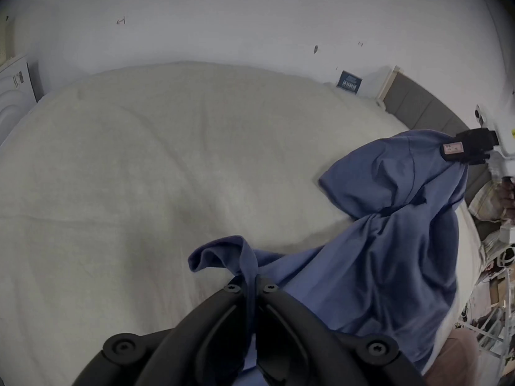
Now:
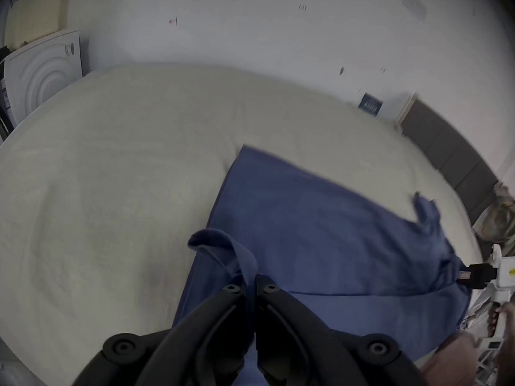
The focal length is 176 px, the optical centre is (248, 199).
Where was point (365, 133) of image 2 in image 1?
[353, 122]
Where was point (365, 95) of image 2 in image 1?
[343, 73]
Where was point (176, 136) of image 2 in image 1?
[121, 190]
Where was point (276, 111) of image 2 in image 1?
[247, 115]
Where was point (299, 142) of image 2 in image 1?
[282, 159]
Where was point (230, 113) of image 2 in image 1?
[188, 132]
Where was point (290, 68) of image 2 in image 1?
[257, 53]
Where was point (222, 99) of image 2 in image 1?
[177, 112]
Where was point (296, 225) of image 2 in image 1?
hidden
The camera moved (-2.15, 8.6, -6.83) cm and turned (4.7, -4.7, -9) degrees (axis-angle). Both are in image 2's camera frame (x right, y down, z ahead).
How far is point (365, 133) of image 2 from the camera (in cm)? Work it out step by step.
Match in image 1: (353, 122)
Lens distortion: too large to triangulate
Depth by eye ≈ 52.1 cm
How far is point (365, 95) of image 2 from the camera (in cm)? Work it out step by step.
Match in image 1: (343, 73)
Lens distortion: too large to triangulate
Depth by eye ≈ 84.9 cm
